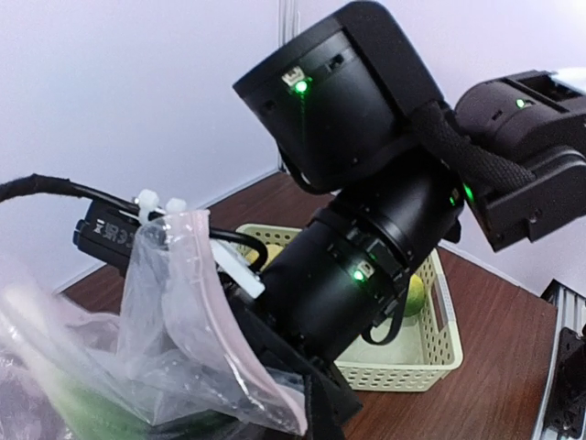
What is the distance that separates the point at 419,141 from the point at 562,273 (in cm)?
60.0

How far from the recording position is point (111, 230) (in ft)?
0.383

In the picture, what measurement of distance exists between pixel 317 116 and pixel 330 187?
0.107 ft

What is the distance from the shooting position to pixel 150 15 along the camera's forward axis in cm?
38.7

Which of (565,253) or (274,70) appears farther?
(565,253)

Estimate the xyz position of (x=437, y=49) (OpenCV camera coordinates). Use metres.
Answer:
(0.239, -0.316, 0.441)

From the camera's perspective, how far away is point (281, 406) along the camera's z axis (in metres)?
0.071

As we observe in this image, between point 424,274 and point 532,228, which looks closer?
point 532,228

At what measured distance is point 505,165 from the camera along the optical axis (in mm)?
95

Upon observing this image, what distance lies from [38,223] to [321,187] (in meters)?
0.508

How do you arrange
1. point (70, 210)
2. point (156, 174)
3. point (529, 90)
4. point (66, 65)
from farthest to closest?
point (156, 174) → point (70, 210) → point (66, 65) → point (529, 90)

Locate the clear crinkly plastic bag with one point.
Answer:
[179, 302]

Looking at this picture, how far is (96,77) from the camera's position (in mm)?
372

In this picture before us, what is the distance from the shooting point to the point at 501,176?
96 mm

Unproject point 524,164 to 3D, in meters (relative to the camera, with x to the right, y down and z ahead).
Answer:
(0.087, -0.025, 0.096)

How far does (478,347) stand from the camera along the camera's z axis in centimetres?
37.9

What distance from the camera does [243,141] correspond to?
2.224ft

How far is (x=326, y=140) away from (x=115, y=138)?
1.586 ft
